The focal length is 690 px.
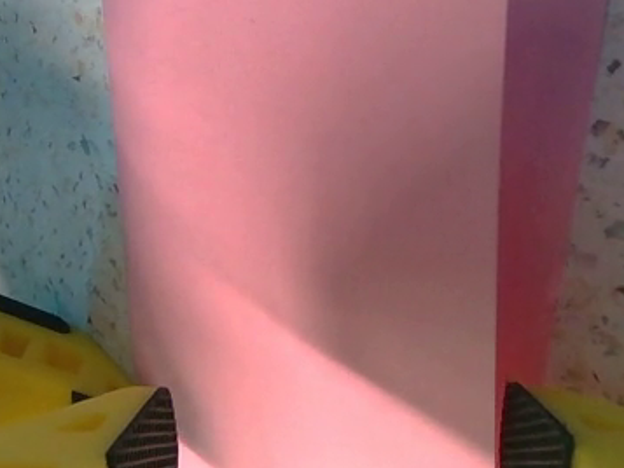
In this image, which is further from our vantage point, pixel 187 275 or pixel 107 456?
pixel 187 275

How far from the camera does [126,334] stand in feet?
0.552

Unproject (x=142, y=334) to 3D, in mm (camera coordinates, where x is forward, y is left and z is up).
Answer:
(153, 37, -22)

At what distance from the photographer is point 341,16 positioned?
0.085 m

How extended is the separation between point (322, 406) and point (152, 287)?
46 mm

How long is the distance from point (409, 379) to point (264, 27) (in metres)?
0.054

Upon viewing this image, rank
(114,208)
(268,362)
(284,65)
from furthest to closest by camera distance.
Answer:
(114,208) > (268,362) > (284,65)

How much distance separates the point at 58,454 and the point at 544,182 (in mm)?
64

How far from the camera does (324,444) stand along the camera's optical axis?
11.9 centimetres

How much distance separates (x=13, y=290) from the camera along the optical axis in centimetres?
20.4

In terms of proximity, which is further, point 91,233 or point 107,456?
point 91,233

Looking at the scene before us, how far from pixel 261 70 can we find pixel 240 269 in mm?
36

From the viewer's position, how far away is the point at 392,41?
82 mm

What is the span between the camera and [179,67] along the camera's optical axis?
112 millimetres

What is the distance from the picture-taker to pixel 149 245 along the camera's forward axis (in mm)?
136

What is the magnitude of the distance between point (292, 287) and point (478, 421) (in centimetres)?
3.4

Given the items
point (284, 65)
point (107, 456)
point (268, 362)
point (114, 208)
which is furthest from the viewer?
point (114, 208)

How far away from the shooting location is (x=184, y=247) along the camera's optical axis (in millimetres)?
128

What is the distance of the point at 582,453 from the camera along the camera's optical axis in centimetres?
7.2

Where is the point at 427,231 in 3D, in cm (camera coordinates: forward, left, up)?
(8.8, -1.5, 0.0)

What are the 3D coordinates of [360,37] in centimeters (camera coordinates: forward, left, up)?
(8.5, -0.6, 2.5)

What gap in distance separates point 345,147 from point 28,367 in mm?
103

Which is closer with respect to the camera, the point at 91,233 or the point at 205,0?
the point at 205,0
